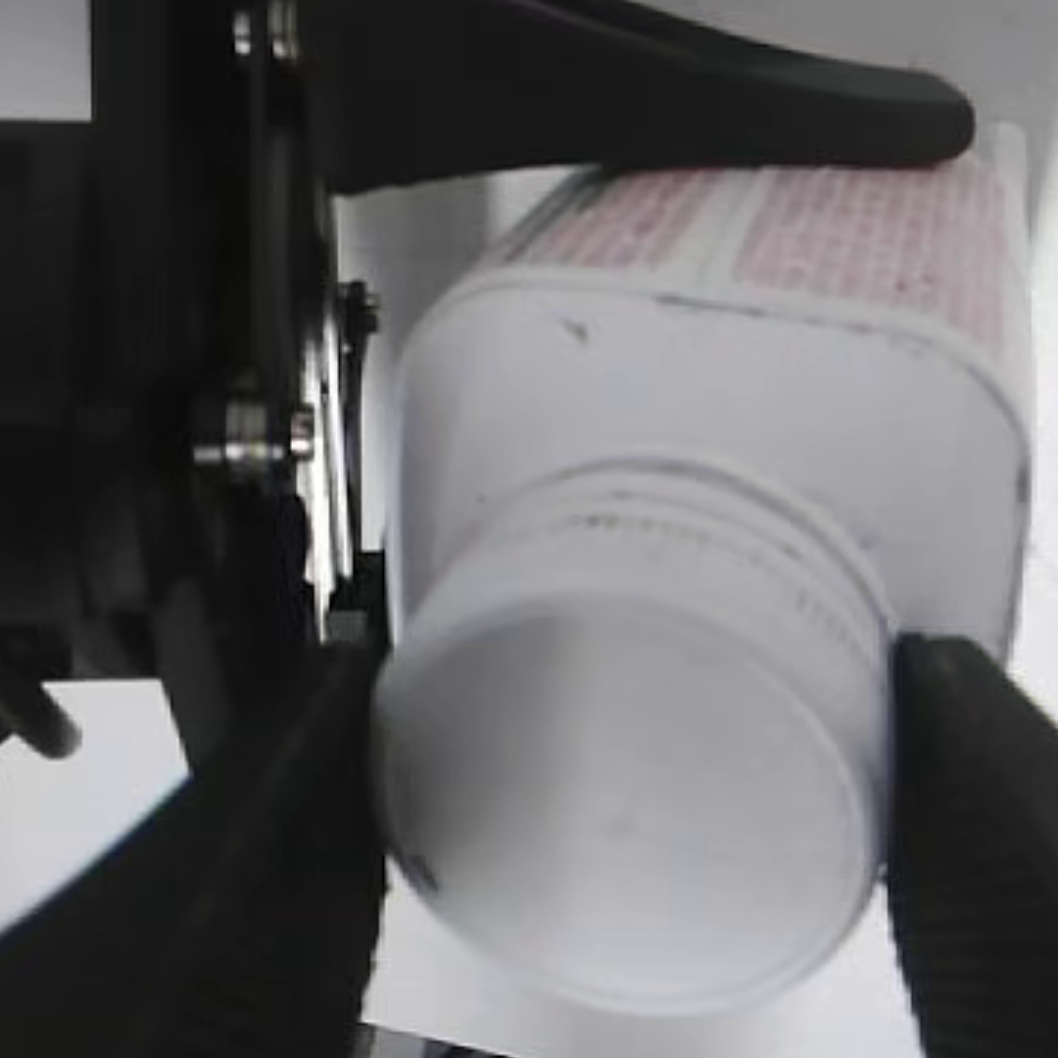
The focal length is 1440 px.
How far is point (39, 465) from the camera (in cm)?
12.8
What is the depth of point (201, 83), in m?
0.134
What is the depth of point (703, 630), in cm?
9.5
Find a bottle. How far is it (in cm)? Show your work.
Position in the image: (712, 451)
Opposite edges: (388, 540), (1018, 583)
Span in pixels = √((1018 - 388)² + (583 - 540)²) = 631 px
Physical span ≈ 5.3 cm
Distance = focal length × physical span / span in pixels = 1440 × 5.3 / 631 = 12.1 cm
